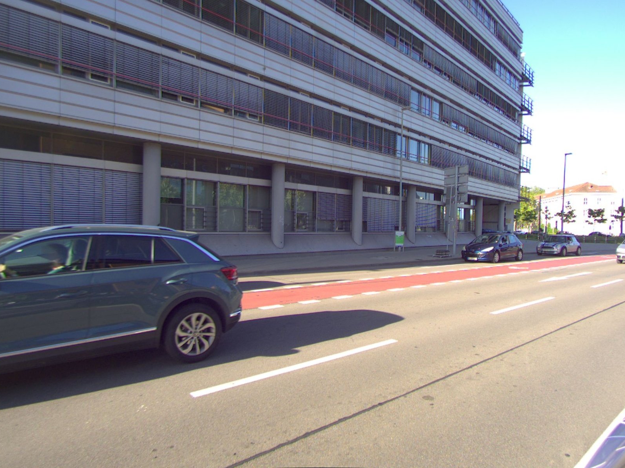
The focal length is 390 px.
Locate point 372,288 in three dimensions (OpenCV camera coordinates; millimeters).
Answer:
(1612, 1398, 10399)

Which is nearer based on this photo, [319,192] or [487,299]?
[487,299]

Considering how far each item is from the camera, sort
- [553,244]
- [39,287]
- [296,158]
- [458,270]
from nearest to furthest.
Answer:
[39,287], [458,270], [296,158], [553,244]

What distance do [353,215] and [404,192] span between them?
6388 mm

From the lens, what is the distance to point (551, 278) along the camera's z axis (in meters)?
12.6

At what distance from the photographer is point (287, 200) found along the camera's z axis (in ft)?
65.8

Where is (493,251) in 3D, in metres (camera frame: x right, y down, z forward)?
(9.13, 0.85, 19.33)

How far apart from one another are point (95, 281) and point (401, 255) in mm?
18141

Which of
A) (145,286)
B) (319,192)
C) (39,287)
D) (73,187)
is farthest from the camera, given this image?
(319,192)

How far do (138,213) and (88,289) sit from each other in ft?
38.1

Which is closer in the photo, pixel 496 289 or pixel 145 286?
pixel 145 286

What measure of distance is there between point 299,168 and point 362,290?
1149 cm

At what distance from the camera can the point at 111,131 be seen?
12933mm

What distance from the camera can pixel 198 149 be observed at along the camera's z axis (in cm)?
1590

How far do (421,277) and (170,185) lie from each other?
1035 cm

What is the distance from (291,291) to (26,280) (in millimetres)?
6573

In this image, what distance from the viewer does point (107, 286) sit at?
13.0ft

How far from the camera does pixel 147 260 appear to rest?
169 inches

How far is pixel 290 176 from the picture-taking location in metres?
19.9

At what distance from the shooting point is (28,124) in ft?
40.4

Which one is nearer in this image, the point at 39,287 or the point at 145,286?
the point at 39,287

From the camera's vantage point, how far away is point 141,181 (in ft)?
48.1

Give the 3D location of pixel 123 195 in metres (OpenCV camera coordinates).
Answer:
(-6.86, -1.35, 14.26)
